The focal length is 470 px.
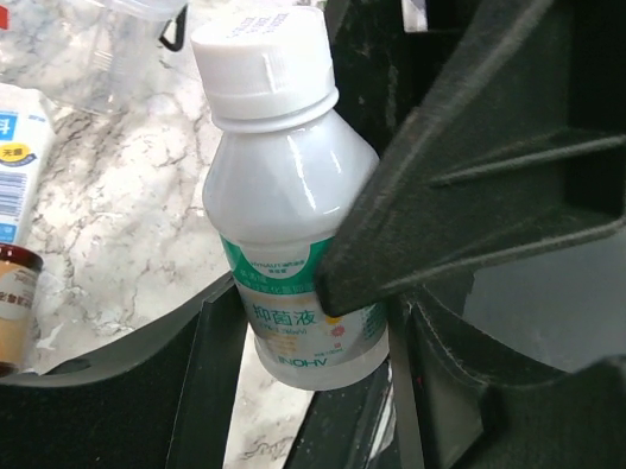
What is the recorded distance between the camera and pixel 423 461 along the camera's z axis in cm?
8.7

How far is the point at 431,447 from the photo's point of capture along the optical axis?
3.14 inches

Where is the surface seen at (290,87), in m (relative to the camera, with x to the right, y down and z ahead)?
(-0.004, -0.029, 0.091)

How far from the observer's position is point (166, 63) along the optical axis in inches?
15.28

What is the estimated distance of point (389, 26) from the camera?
0.487 feet

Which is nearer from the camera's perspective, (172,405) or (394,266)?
(172,405)

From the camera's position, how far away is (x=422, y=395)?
0.089 m

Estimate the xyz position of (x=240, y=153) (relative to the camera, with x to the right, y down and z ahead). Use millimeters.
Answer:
(-15, -17, 100)

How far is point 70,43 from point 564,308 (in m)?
0.615

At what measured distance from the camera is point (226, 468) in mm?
310

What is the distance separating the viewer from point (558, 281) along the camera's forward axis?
0.615 meters

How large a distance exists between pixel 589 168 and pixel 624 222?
16mm

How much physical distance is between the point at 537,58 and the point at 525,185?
0.097 ft

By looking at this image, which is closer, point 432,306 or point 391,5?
point 432,306

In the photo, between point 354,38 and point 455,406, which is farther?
point 354,38

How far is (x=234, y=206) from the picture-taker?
103mm

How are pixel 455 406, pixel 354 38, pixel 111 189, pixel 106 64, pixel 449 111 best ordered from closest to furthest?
pixel 455 406, pixel 449 111, pixel 354 38, pixel 106 64, pixel 111 189

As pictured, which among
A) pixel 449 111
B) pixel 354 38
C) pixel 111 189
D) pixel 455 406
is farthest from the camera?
pixel 111 189

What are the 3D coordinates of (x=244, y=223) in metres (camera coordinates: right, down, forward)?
(-0.015, -0.002, 0.103)

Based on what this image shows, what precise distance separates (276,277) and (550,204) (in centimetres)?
7.3

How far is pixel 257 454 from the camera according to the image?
32.4 cm

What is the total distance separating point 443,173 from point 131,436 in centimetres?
7.6

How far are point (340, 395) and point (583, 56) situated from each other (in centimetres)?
32.5
